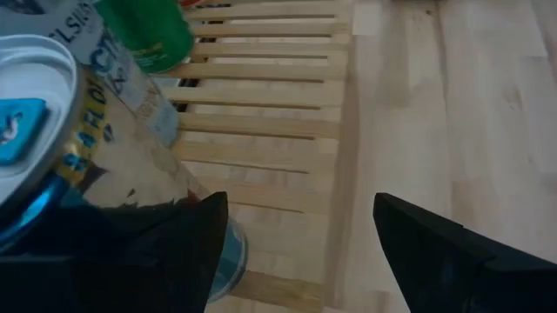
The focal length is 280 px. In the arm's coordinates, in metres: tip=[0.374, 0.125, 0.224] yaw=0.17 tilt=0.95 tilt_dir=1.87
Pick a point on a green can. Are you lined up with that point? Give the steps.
Green can: pixel (150, 26)
Spot straight below the gripper: (318, 251)
Error right in the image: about -0.110 m
Error up in the image: about 0.157 m
Image right, in the arm's axes = (cos(yaw), sin(yaw)) = (cos(0.17), sin(0.17)) = (0.986, 0.169)
Image up, in the arm's axes = (-sin(yaw), cos(yaw)) = (-0.169, 0.986)
Move = error right * image right + error up * image up = -0.110 * (0.986, 0.169) + 0.157 * (-0.169, 0.986) = (-0.135, 0.136) m
Goal = tip + move = (0.374, 0.125) + (-0.135, 0.136) = (0.239, 0.261) m
Distance to move = sqrt((-0.135)^2 + 0.136^2) = 0.192 m
Lined up (within 0.02 m)? 0.192 >= 0.02, so no
